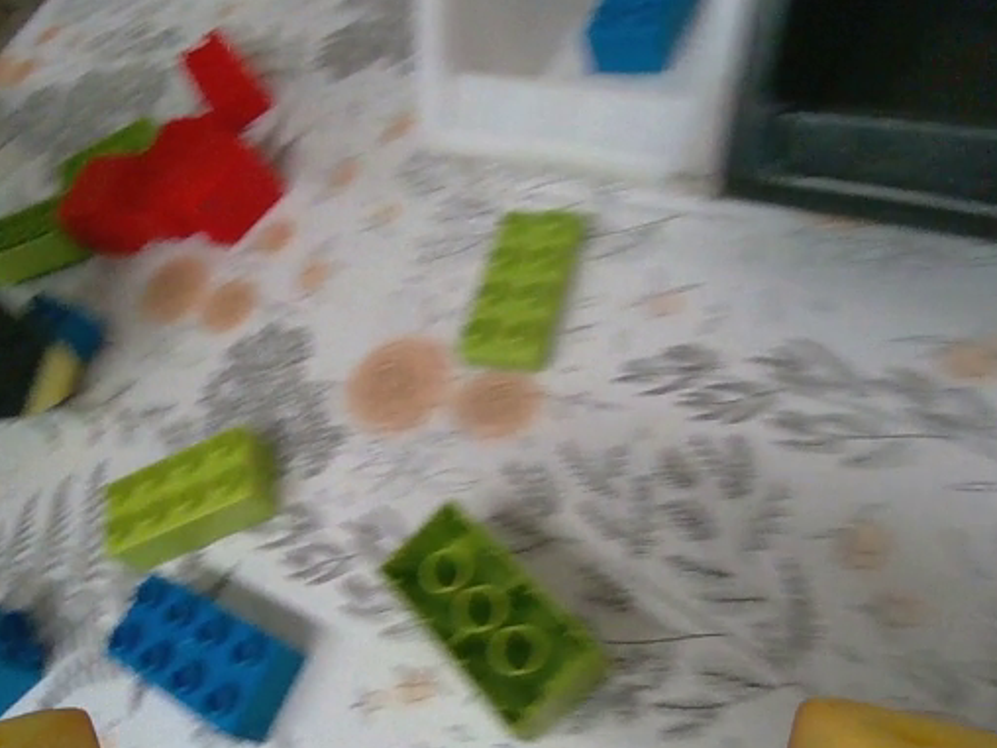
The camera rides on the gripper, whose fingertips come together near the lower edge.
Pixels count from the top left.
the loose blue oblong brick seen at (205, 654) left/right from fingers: left by 7 centimeters
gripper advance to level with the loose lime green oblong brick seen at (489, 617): 11 centimeters
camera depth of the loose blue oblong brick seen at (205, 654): 24 centimeters
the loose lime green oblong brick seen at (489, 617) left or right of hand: right
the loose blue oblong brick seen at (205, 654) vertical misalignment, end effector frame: down by 9 centimeters
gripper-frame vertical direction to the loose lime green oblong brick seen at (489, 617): down
